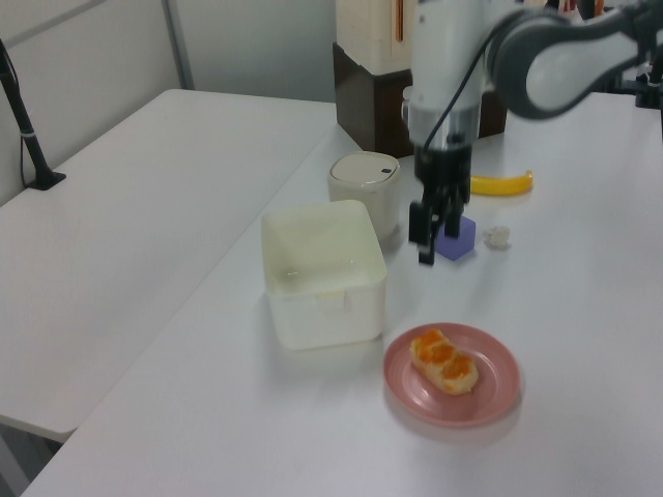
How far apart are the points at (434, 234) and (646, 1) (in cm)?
35.7
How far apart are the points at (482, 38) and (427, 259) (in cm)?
29.1
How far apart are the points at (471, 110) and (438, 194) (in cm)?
11.7
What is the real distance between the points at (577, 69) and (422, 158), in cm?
22.0
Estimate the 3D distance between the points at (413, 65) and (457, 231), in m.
0.271
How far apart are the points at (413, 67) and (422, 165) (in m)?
0.125
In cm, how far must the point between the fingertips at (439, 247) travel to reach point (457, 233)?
4.1
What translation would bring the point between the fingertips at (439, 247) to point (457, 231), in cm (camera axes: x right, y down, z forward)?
2.9, -2.4, 1.8
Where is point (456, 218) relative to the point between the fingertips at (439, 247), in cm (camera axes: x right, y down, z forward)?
2.6, -4.2, 0.9
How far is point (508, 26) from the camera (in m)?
0.713
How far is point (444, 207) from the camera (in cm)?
83.7
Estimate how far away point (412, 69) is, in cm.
76.1
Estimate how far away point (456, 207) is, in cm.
89.7
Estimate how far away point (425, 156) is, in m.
0.805
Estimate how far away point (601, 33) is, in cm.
65.0
